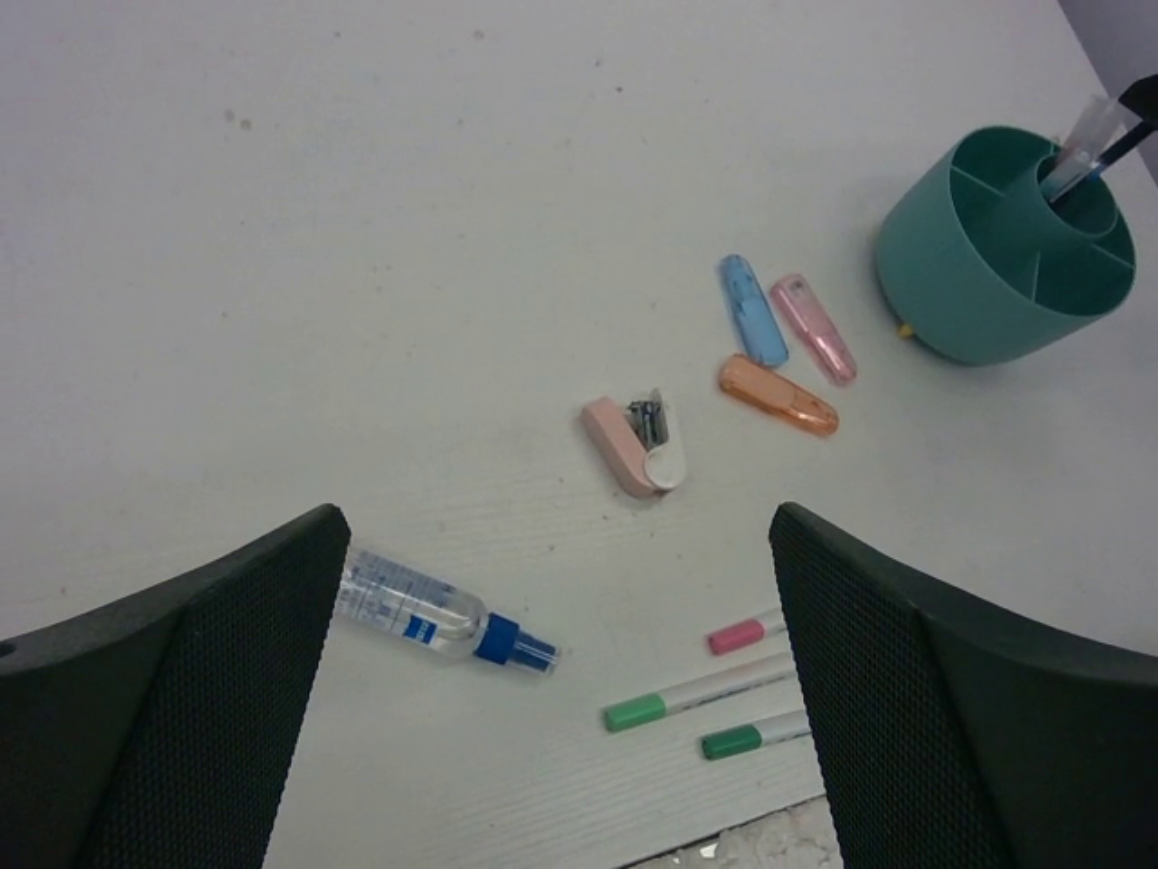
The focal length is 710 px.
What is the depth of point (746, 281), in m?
0.479
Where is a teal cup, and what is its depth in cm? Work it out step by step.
Position in the image: (977, 299)
Endpoints: (926, 175), (1079, 329)
Apparent span = √((1079 − 926)² + (329 − 175)²) = 217 px
True span ≈ 13.8 cm
Depth = focal length × true span ÷ apparent span = 710 × 13.8 ÷ 217 = 45.2 cm
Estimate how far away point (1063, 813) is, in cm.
6.5
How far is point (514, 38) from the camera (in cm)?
51.2
